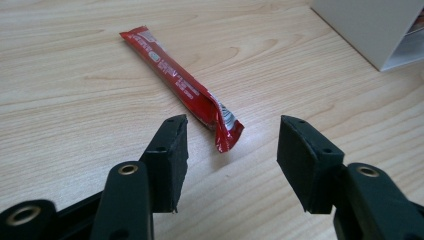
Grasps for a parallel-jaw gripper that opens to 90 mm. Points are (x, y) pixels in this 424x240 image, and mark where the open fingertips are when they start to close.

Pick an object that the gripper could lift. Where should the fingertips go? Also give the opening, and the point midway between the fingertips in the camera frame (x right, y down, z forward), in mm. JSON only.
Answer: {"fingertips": [[154, 91], [193, 73]], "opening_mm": 37, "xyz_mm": [-30, -31, 176]}

